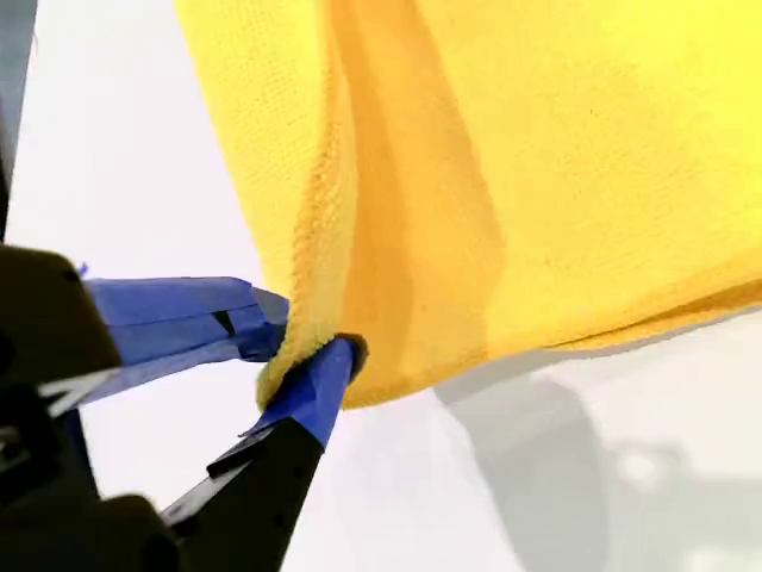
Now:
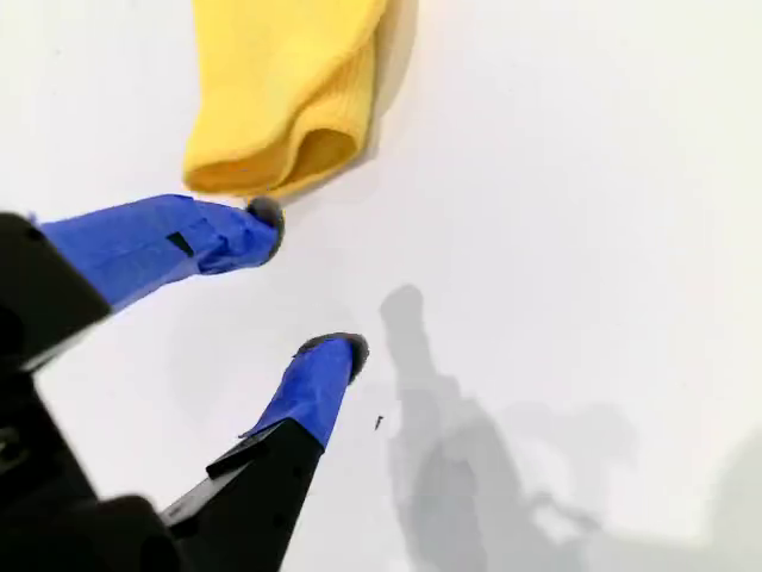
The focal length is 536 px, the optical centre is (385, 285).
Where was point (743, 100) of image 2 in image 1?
out of view
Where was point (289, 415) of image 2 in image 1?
on the gripper
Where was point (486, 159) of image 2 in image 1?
out of view
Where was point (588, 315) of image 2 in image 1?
out of view
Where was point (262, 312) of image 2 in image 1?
[510, 441]
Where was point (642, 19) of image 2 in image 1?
out of view
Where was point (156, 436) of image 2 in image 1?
out of view
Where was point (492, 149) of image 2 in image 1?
out of view
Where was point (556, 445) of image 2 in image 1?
out of view
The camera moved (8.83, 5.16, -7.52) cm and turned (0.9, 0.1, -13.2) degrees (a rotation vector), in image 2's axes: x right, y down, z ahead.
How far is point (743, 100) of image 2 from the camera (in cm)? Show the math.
Match in image 1: out of view, so can't triangulate
Depth ≈ 13.6 cm
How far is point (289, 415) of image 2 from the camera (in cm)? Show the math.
Match in image 1: it moves with the camera, so can't triangulate
Depth ≈ 10.6 cm
